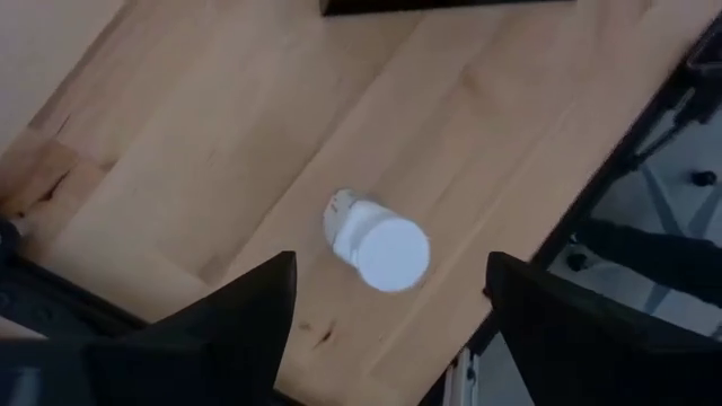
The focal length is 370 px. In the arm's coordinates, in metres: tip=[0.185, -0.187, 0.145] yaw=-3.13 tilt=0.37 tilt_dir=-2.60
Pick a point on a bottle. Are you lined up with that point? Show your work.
Bottle: at (378, 244)
Going straight down, the gripper lands at: (308, 200)
Offset right in the picture: about 0.021 m
Offset up in the picture: about -0.012 m
Picture right, in the arm's axes = (cos(yaw), sin(yaw)) = (cos(-3.13), sin(-3.13)) = (-1.000, -0.012)
Picture up, in the arm's axes = (-sin(yaw), cos(yaw)) = (0.012, -1.000)
Move = offset right * picture right + offset up * picture up = 0.021 * (-1.000, -0.012) + (-0.012) * (0.012, -1.000) = (-0.021, 0.012) m
New position = tip + move = (0.185, -0.187) + (-0.021, 0.012) = (0.164, -0.175) m
Length of the move = sqrt((-0.021)^2 + 0.012^2) = 0.024 m
Lined up (within 0.02 m)? 0.024 >= 0.02, so no
